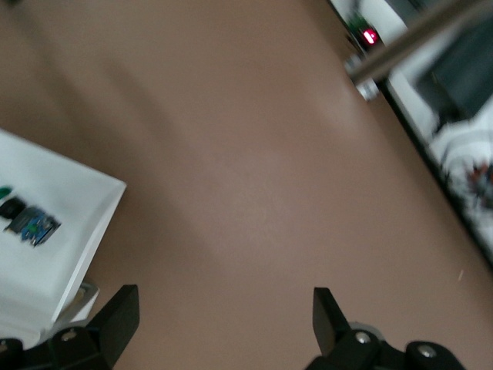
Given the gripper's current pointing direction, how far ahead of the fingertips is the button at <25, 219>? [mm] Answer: ~241 millimeters
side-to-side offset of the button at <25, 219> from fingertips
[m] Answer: left: 0.291 meters
